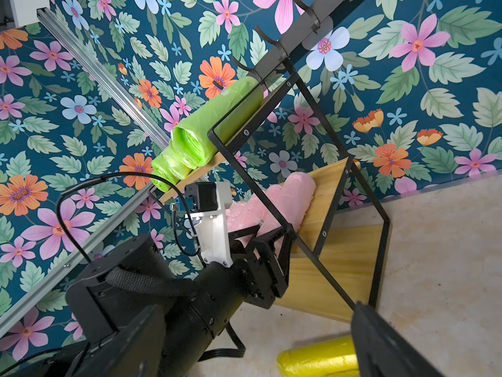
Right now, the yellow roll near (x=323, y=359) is three hundred fourteen millimetres from the gripper tips.
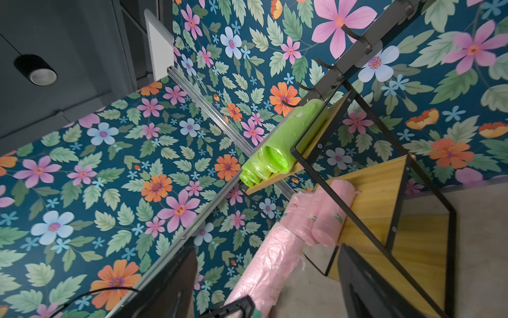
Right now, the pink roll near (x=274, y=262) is one hundred seventy-five millimetres from the gripper tips.
